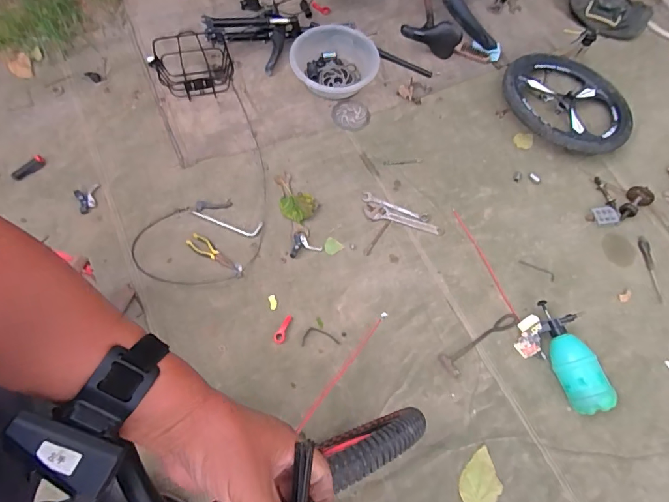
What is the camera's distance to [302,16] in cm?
167.6

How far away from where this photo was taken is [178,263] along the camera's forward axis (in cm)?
127.7

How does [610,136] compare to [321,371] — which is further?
[610,136]

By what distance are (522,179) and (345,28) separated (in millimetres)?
918

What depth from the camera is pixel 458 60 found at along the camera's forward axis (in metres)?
1.655

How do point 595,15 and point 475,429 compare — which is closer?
point 475,429

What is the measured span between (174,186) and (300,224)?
462 millimetres

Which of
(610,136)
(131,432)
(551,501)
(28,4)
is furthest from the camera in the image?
(28,4)

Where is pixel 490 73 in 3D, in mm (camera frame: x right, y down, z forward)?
(639, -725, 1630)

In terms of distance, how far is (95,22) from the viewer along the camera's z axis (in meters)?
1.687

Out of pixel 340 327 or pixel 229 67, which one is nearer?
pixel 340 327

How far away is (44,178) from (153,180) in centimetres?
37.1

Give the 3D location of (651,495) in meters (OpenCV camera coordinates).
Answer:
(0.907, 0.699, 1.140)

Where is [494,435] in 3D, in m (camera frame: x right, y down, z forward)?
(0.462, 0.533, 1.149)

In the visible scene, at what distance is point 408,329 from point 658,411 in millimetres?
774

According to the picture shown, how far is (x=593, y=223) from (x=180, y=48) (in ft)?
5.481

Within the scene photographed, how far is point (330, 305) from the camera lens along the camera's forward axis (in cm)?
125.2

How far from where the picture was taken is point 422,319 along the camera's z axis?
50.33 inches

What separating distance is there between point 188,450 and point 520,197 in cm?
143.9

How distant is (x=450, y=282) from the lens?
1.311 m

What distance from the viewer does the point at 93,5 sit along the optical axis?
65.81 inches

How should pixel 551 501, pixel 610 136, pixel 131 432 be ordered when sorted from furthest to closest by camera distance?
pixel 610 136, pixel 551 501, pixel 131 432

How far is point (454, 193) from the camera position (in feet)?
4.749
